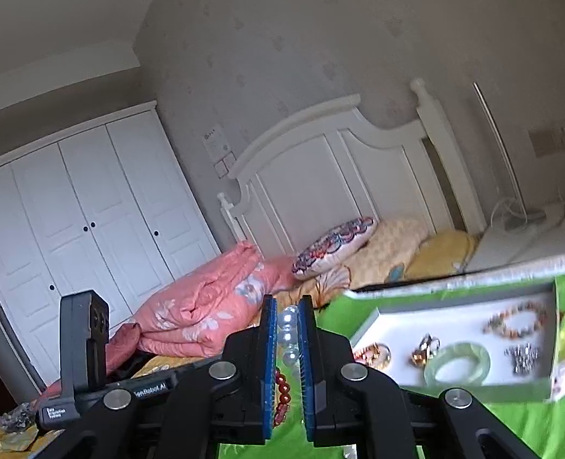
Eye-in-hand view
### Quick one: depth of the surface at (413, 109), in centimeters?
108.8 cm.

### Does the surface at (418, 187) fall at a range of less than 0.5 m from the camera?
No.

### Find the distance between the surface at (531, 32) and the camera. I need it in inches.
26.1 in.

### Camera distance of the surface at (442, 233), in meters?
1.129 m.

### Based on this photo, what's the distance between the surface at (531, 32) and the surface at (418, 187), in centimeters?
71.2 cm.

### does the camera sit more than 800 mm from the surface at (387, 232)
Yes.

